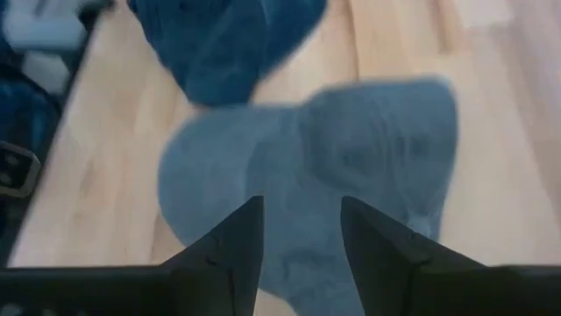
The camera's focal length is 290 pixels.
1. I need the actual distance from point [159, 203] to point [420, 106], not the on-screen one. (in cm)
22.2
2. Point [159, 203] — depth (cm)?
24.7
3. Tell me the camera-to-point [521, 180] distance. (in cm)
19.7
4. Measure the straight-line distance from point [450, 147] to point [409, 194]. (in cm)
4.2
